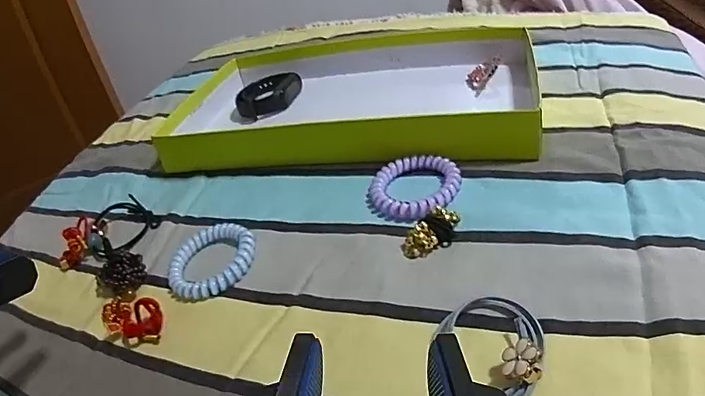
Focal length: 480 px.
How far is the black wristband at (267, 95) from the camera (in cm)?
40.5
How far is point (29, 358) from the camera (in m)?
0.225
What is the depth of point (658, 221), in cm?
21.1
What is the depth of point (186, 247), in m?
0.264
